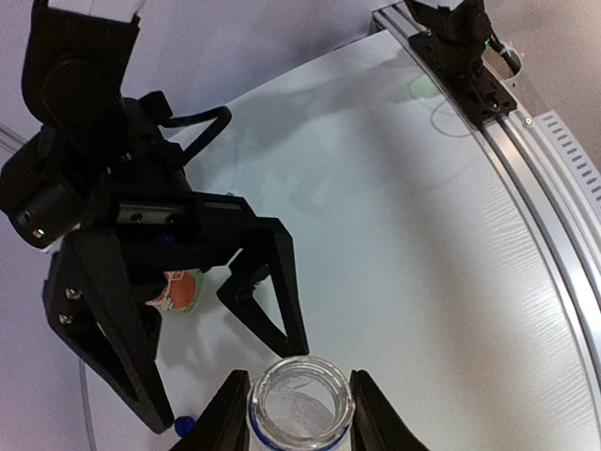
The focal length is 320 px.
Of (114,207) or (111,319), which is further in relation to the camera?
(114,207)

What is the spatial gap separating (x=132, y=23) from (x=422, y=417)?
38.0cm

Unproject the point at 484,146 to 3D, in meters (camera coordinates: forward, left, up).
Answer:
(0.332, -0.223, 0.089)

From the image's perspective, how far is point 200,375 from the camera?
36.1cm

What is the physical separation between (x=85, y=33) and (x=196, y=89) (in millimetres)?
479

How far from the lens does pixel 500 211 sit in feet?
0.98

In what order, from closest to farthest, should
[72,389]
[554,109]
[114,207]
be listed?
[114,207] → [554,109] → [72,389]

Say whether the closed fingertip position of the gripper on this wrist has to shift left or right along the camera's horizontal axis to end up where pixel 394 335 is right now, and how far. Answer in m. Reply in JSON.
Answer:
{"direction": "right", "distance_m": 0.098}

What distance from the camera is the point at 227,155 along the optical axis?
479 mm

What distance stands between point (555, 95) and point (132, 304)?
1.645 ft

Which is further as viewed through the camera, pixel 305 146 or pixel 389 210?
pixel 305 146

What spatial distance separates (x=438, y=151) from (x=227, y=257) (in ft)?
0.93

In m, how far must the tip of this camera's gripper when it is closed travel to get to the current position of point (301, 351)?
0.09

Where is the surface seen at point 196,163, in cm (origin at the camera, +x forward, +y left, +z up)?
(50.0, 16.6, 9.2)

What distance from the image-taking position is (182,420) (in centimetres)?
33.7

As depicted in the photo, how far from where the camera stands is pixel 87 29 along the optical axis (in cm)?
10.8

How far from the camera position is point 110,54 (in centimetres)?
12.5

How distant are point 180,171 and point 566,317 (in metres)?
0.37

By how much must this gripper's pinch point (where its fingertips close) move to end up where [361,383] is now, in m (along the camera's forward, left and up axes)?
(-0.012, -0.017, 0.006)

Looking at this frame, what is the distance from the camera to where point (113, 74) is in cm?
13.4

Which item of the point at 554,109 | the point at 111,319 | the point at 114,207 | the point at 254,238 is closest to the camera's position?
the point at 111,319

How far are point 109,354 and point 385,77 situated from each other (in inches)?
18.11

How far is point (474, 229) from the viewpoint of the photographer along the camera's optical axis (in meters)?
0.31

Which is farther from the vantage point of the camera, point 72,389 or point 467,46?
point 72,389

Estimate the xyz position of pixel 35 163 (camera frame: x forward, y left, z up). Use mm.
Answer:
(148, 162, 35)

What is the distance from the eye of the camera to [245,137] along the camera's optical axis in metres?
0.48

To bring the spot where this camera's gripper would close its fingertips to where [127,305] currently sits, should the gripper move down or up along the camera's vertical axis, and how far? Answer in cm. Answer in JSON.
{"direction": "up", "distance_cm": 2.2}
